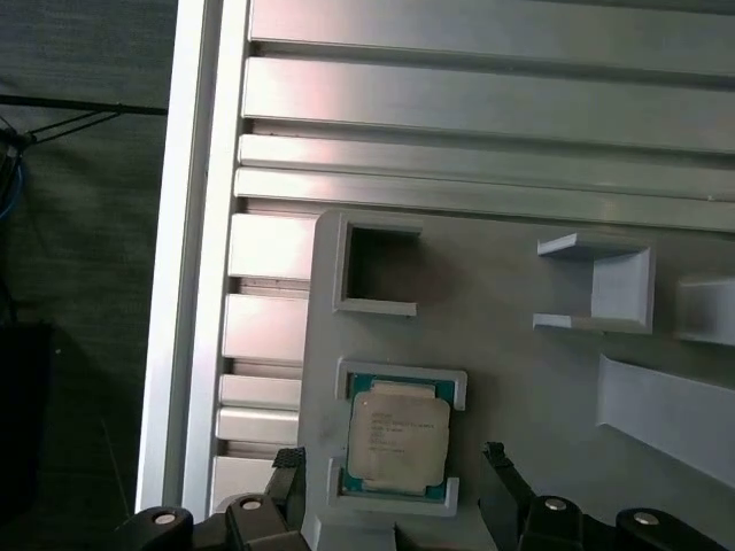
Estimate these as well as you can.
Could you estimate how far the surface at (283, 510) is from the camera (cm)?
roughly 10.8 cm

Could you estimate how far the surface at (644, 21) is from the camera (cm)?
roughly 22.9 cm

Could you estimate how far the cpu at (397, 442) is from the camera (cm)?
roughly 19.9 cm

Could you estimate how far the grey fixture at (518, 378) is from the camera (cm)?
roughly 21.6 cm

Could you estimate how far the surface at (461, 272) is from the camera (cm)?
roughly 21.8 cm

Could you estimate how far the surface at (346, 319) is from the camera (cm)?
roughly 21.7 cm

